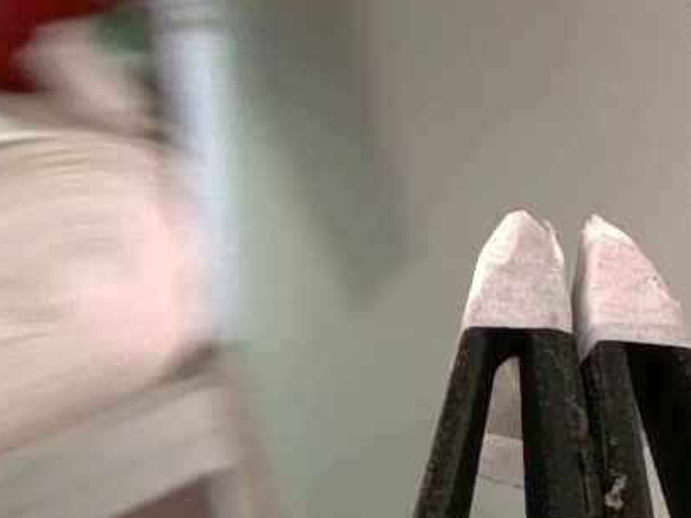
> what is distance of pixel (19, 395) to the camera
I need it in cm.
72.8 cm
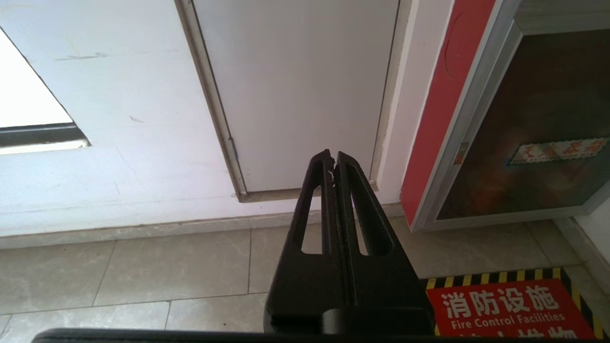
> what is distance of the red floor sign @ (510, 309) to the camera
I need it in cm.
111.4 cm
